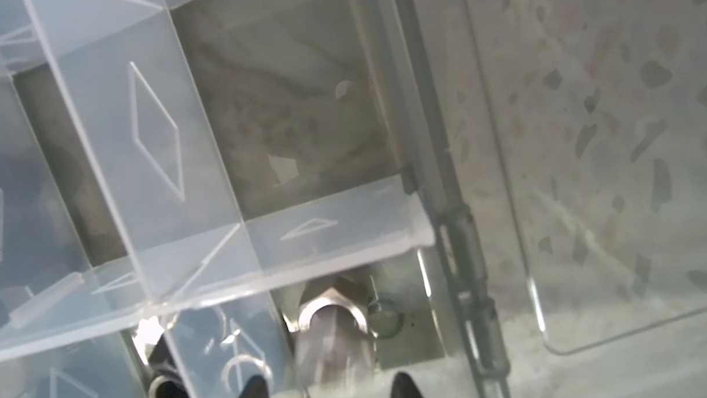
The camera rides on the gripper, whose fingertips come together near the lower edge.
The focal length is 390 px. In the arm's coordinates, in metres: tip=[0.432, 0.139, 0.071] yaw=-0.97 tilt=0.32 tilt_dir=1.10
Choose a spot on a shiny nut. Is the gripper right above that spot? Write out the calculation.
Shiny nut: at (330, 313)
Where the gripper would land: (344, 306)
Offset right in the picture ≈ -0.004 m
Offset up in the picture ≈ -0.003 m
Picture right, in the arm's axes = (cos(yaw), sin(yaw)) = (cos(-0.97), sin(-0.97)) = (0.565, -0.825)
Picture up, in the arm's axes = (-sin(yaw), cos(yaw)) = (0.825, 0.565)
Move = offset right × picture right + offset up × picture up = -0.004 × (0.565, -0.825) + (-0.003) × (0.825, 0.565) = (-0.005, 0.002) m
Target = tip + move = (0.432, 0.139) + (-0.005, 0.002) = (0.427, 0.141) m
Length of the move = √((-0.005)² + 0.002²) = 0.005 m
Lined up (within 0.02 m)? 0.005 < 0.02, so yes
